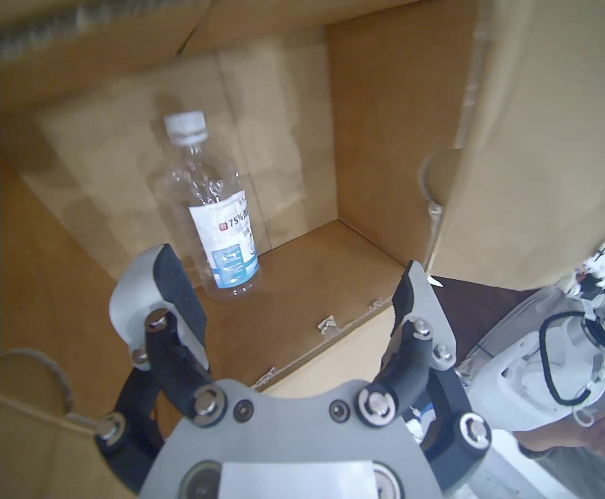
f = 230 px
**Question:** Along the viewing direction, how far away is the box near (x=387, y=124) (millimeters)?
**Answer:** Looks like 198 millimeters.

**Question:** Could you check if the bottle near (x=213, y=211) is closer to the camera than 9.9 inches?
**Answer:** yes

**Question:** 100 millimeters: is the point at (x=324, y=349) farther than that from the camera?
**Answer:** yes

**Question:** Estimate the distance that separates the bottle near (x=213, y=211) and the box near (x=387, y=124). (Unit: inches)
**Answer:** I'd say 6.8 inches.

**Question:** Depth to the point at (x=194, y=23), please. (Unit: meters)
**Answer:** Approximately 0.087 meters.

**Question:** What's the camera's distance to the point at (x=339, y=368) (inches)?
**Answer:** Its depth is about 8.7 inches.

